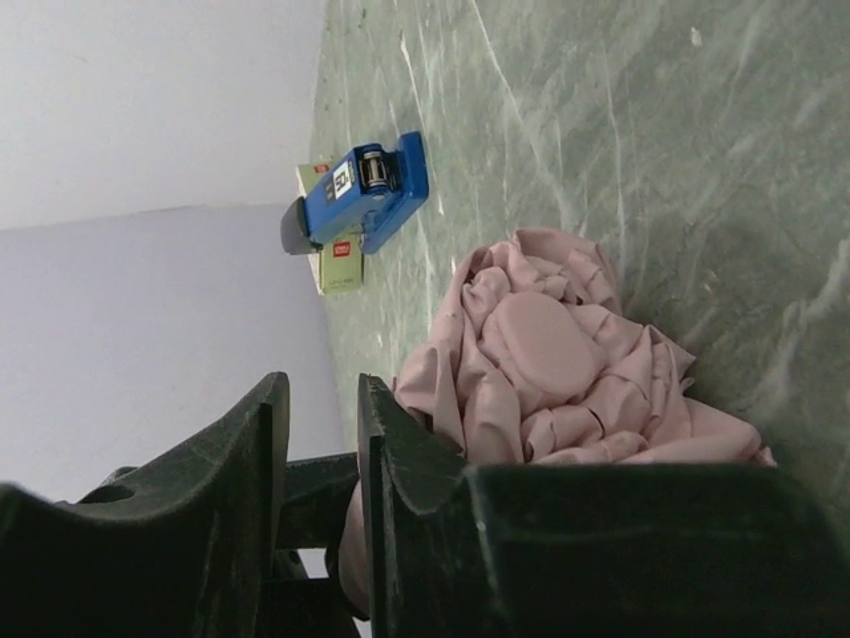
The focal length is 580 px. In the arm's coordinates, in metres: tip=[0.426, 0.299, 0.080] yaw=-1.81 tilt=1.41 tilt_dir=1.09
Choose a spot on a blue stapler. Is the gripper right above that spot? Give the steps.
Blue stapler: pixel (372, 189)
Going straight down, the gripper lands at: (580, 357)
Offset right in the image ≈ -0.137 m
Offset up in the image ≈ -0.008 m, ignoring height (the point only appears above the landing spot because of the viewpoint)
Image right, in the arm's axes = (cos(yaw), sin(yaw)) = (cos(-1.81), sin(-1.81)) = (-0.237, -0.972)
Image up, in the arm's axes = (-sin(yaw), cos(yaw)) = (0.972, -0.237)
Move = offset right * image right + offset up * image up = -0.137 * (-0.237, -0.972) + (-0.008) * (0.972, -0.237) = (0.025, 0.135) m
Goal = tip + move = (0.426, 0.299) + (0.025, 0.135) = (0.451, 0.434) m
Length of the move = sqrt(0.025^2 + 0.135^2) = 0.137 m
Lined up (within 0.02 m)? 0.137 >= 0.02, so no
